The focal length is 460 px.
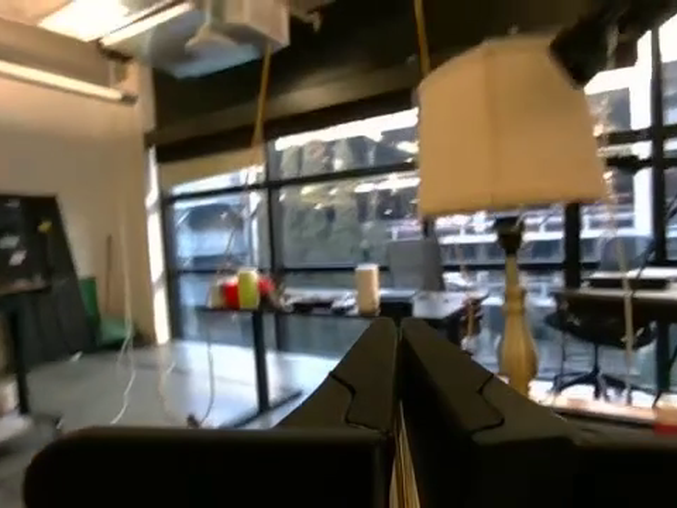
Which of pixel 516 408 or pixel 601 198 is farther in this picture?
pixel 601 198

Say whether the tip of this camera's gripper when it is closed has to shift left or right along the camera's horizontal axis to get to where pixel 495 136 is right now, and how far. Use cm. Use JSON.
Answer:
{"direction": "right", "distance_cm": 17.8}

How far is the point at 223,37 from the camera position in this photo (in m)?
3.354

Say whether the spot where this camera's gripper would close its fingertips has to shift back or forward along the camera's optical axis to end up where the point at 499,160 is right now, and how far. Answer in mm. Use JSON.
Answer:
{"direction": "forward", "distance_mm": 435}

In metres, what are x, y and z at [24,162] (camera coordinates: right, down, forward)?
(-2.857, -0.829, 4.212)

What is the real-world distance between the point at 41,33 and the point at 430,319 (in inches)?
159.03

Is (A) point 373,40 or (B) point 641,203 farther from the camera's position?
(A) point 373,40

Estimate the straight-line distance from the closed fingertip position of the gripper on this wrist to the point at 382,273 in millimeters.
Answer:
3785

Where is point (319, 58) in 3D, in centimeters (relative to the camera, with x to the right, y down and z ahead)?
(-15.9, -166.2, 389.7)

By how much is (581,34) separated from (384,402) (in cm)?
50.0

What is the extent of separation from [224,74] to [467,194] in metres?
4.395

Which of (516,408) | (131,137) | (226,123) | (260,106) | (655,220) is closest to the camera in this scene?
(516,408)

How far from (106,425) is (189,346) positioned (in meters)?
1.888

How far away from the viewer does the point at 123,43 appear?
3.801 m

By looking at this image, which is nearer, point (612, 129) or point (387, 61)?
point (612, 129)

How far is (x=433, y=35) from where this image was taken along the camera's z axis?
337.7cm

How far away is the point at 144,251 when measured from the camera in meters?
4.957

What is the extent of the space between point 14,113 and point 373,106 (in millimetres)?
3188

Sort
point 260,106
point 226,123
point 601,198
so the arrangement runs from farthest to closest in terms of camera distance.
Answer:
point 226,123
point 260,106
point 601,198

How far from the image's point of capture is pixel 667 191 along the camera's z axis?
9.132ft

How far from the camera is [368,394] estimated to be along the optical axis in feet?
0.222

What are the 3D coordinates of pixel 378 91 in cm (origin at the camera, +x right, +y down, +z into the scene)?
(32.4, -129.9, 364.3)

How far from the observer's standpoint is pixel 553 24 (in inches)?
117.31

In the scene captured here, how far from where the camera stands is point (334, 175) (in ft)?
13.466

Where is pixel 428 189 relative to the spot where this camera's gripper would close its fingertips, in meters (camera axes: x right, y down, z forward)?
(0.113, -0.110, 0.529)

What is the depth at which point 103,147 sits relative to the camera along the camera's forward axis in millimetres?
4731

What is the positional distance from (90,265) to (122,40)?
2.239m
